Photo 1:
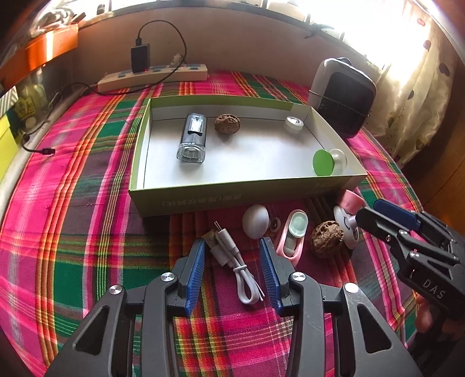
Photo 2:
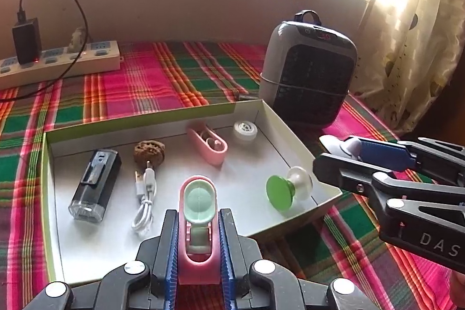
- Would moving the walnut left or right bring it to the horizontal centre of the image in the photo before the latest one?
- left
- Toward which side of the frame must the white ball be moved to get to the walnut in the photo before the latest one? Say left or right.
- right
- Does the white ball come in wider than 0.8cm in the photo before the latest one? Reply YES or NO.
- YES
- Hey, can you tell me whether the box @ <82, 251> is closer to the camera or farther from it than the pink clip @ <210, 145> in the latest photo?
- closer
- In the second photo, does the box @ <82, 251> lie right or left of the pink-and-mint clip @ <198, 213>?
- left
